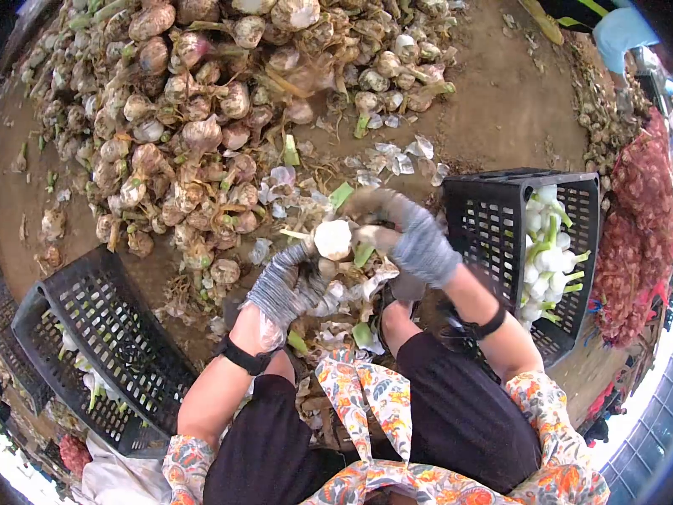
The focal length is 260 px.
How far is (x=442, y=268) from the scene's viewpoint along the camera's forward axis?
267mm

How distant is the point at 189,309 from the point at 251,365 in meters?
0.292

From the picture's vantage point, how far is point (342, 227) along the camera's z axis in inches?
11.05

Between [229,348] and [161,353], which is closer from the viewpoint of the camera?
[229,348]

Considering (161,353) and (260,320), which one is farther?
(161,353)

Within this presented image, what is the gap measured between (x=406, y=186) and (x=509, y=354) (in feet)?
1.176

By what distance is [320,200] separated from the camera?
46.4cm

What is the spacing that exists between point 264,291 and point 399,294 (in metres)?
0.291

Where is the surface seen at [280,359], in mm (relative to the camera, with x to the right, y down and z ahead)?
(-106, 203, 455)

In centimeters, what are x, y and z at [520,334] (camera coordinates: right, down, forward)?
(25.2, 10.9, 27.4)

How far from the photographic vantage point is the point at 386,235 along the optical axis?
0.270 m

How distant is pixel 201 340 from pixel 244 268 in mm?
218

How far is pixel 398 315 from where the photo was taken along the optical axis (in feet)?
1.522

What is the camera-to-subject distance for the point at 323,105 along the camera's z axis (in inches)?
16.32

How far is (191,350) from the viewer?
514 mm

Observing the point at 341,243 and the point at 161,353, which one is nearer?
the point at 341,243

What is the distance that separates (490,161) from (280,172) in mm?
472

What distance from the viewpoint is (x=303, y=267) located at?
0.329 m

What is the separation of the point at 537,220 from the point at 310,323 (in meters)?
0.536

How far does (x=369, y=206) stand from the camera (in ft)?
0.970

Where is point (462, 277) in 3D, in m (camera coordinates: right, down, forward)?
(0.143, 0.027, 0.267)
